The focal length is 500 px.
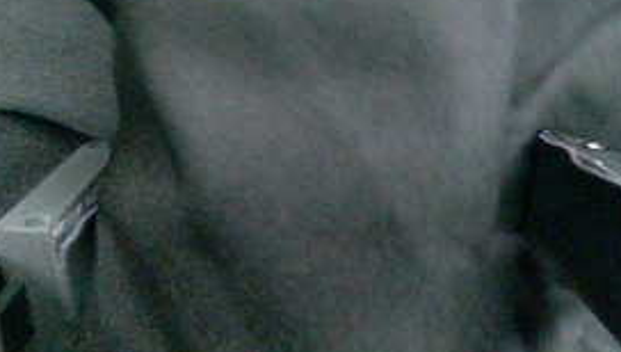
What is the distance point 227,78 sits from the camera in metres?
0.07

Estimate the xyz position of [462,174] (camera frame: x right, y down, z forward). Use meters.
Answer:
(0.023, 0.000, 0.077)

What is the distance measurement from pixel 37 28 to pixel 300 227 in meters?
0.07

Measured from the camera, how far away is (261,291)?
70 millimetres

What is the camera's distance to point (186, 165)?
0.216 ft

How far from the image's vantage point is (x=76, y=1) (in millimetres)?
93

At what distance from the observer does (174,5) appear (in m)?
0.06

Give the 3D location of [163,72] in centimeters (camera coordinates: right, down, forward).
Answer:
(-2.0, -1.4, 6.5)

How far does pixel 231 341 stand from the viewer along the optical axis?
0.07 metres

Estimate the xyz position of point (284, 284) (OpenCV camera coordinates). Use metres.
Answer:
(-0.004, 0.015, 0.071)

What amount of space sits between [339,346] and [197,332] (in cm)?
2.1

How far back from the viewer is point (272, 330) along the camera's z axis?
72 mm

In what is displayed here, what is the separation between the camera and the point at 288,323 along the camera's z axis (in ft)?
0.24

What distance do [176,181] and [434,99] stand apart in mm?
39

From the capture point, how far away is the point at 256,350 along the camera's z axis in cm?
7.3

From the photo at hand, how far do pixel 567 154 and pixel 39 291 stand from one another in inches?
3.37
